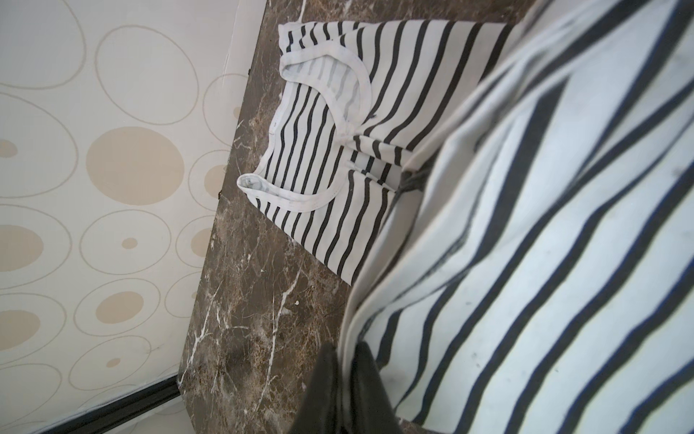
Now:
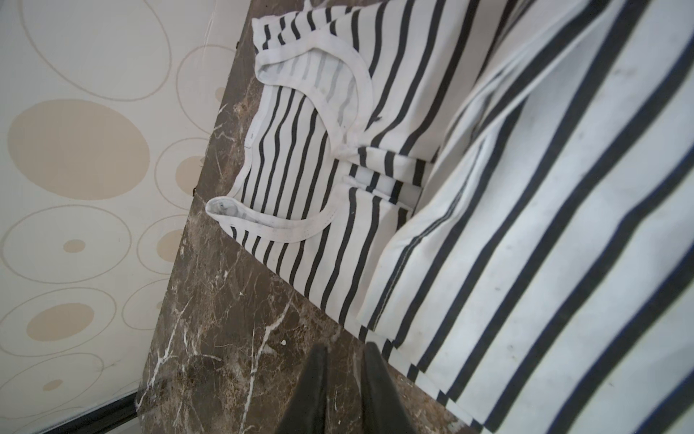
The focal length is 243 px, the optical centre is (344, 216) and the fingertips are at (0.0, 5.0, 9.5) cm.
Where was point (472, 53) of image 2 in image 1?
[445, 69]
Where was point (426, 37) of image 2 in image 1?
[412, 54]
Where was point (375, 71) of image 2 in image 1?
[374, 78]
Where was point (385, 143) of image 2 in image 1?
[374, 133]
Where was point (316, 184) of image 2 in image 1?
[325, 166]
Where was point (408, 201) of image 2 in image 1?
[392, 184]
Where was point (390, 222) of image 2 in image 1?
[377, 197]
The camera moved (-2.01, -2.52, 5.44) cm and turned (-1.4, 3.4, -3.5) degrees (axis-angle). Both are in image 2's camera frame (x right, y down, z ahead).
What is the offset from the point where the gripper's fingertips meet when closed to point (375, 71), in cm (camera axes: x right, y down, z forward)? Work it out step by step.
Match in image 1: (374, 78)
Lens distortion: small
With the camera's turn undone = (374, 78) rotated by (1.4, -3.4, 3.5) degrees = (368, 73)
Disparity in x = 368 - 375 = -7 px, too small to triangulate
Depth ~ 17.0 cm
Right of the camera ~ 2.2 cm
Down from the camera ~ -9.5 cm
Offset = (right, down, depth) - fingertips = (2.2, -9.5, 17.0) - (0.0, 5.0, 9.5) = (2.2, -14.5, 7.5) cm
Between the fingers? no
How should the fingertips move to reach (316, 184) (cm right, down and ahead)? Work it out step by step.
Match in image 1: (325, 166)
Lens distortion: small, but non-square pixels can throw off triangulation
Depth ~ 19.9 cm
Right of the camera ~ -2.2 cm
Down from the camera ~ -2.4 cm
Offset = (right, down, depth) - fingertips = (-2.2, -2.4, 19.9) - (0.0, 5.0, 9.5) = (-2.2, -7.4, 10.4) cm
Between the fingers? no
